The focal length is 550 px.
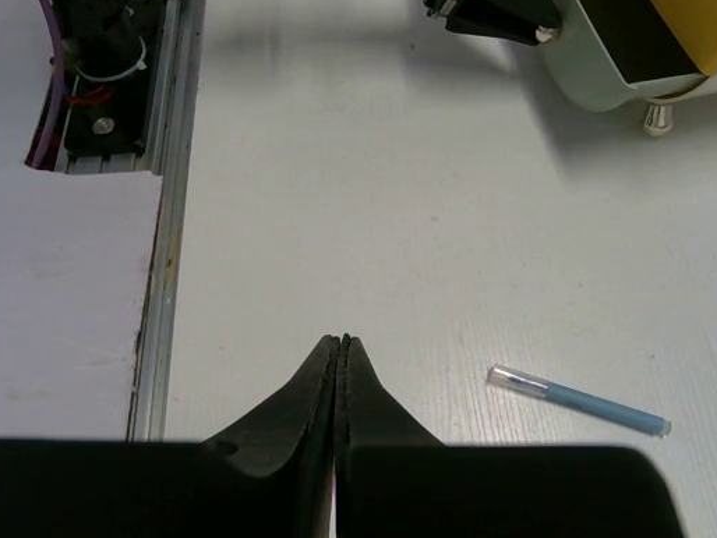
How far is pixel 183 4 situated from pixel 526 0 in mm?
354

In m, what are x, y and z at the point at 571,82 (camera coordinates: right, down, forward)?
(0.174, -0.152, 0.448)

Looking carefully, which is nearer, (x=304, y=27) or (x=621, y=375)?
(x=621, y=375)

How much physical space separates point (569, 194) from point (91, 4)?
0.409 meters

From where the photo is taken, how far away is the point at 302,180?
0.464 meters

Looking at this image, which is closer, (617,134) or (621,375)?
(621,375)

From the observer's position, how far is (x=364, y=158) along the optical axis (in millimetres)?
472

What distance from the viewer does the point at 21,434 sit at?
0.369 metres

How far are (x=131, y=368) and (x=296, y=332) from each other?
0.120 m

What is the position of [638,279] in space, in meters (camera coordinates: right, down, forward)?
(0.210, 0.008, 0.406)

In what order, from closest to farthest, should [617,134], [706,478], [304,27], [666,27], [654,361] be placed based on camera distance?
1. [706,478]
2. [654,361]
3. [666,27]
4. [617,134]
5. [304,27]

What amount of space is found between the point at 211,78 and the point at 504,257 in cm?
32.4

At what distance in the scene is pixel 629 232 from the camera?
42.6 centimetres

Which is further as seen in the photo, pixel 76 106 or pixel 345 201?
pixel 76 106

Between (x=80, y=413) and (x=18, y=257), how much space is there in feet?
0.493

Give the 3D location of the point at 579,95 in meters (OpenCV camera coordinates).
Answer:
(0.176, -0.138, 0.436)

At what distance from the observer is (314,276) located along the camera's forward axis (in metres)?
0.419

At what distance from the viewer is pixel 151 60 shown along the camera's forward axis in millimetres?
531

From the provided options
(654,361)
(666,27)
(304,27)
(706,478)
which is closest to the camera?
(706,478)

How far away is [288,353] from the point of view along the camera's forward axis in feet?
1.280

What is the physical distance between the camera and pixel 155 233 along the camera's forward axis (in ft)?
1.459

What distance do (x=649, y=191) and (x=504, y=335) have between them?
181 mm

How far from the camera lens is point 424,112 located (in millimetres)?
495
